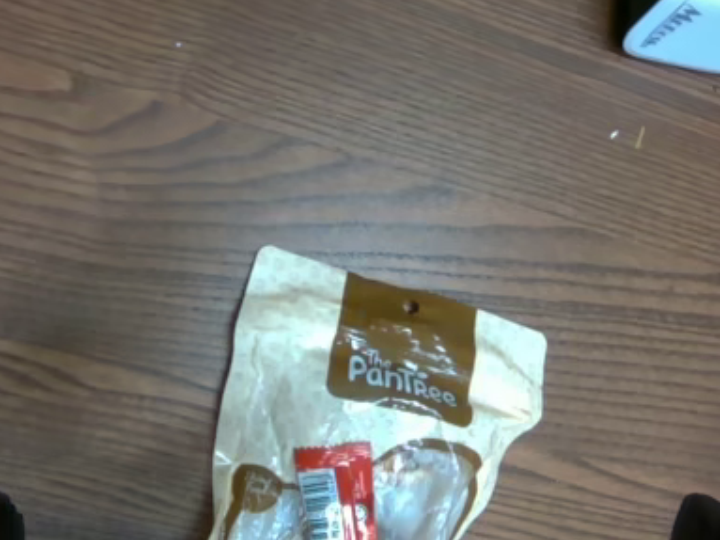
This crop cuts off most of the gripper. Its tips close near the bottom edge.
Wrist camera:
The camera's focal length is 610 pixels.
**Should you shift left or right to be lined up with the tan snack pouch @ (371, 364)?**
Right.

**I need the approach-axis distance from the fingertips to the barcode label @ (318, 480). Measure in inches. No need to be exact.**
5in.

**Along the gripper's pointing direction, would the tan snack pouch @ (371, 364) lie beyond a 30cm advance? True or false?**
False.

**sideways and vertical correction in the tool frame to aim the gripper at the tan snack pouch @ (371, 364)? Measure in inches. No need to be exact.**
Right 1in and down 3in.

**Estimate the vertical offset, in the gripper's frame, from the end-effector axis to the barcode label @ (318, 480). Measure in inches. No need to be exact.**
Down 4in.

